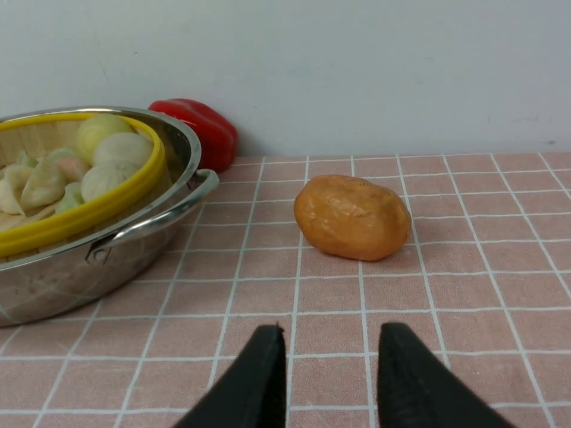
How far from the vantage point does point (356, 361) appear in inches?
12.72

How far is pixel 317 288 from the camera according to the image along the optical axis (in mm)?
387

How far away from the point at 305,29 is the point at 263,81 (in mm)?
68

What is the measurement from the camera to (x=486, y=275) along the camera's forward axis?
15.13 inches

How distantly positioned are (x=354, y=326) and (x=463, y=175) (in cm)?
24.3

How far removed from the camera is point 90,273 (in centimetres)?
35.2

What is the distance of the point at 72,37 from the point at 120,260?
285 millimetres

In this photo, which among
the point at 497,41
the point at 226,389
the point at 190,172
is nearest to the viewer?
the point at 226,389

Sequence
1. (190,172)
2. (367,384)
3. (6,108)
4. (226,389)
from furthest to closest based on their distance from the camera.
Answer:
(6,108) > (190,172) > (367,384) > (226,389)

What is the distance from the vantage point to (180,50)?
0.54 metres

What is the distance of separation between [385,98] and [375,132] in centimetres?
3.9

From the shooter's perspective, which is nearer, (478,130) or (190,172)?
(190,172)

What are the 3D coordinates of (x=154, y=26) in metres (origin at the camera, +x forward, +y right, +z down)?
(0.527, -0.125, -0.179)

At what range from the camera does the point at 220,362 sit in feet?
1.08

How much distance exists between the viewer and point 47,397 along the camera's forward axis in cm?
31.6

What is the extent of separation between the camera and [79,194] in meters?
0.39

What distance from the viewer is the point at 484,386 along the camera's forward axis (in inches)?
11.80

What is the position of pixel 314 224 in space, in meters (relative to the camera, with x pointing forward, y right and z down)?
(0.397, 0.022, 0.008)

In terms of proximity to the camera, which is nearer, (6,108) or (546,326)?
(546,326)

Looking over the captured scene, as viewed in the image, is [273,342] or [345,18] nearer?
[273,342]

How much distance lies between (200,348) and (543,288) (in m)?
0.24

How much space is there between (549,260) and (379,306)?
14.0 centimetres

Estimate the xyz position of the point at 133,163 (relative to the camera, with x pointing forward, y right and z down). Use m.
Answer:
(0.401, -0.110, -0.037)
